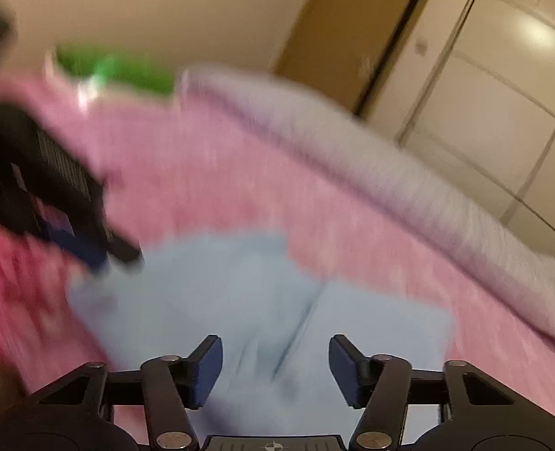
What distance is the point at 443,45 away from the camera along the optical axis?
182.6 cm

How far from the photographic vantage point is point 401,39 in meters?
1.956

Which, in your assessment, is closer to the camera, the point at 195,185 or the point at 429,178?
the point at 195,185

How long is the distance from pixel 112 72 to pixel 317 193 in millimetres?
521

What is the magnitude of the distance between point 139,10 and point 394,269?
173.6cm

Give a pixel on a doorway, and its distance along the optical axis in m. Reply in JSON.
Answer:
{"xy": [365, 26], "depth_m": 2.049}

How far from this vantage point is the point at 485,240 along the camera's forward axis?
2.581 feet

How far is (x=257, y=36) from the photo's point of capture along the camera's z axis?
2.153m

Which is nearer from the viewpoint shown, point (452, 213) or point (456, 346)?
point (456, 346)

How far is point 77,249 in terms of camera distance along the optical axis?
153mm

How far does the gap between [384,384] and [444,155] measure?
87.90 inches

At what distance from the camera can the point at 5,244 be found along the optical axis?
228 mm

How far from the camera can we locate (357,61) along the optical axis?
7.021ft

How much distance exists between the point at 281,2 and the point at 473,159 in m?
1.702

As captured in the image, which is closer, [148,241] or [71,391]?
[71,391]

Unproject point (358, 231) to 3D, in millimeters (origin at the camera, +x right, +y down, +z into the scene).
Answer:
(156, 10, 638)

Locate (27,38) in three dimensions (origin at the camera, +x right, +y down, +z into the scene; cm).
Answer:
(-110.8, -87.5, 103.5)

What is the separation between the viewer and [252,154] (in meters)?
0.746
